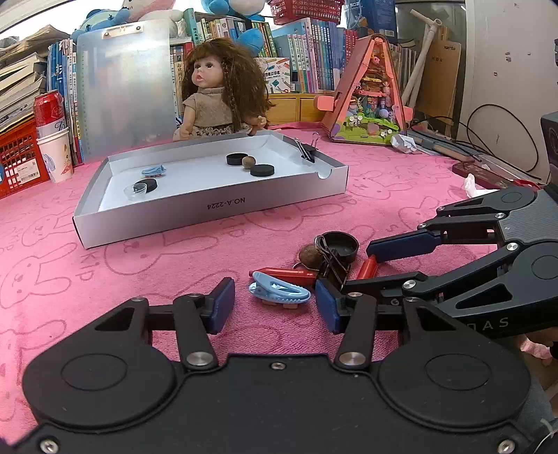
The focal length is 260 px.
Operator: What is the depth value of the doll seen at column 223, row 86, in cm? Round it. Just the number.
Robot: 46
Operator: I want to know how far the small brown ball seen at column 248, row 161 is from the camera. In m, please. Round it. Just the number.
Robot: 0.37
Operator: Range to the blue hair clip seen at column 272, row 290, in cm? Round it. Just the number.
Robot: 16
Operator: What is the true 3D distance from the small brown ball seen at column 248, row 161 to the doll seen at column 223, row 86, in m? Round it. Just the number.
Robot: 0.21
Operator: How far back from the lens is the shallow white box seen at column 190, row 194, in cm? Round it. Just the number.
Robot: 23
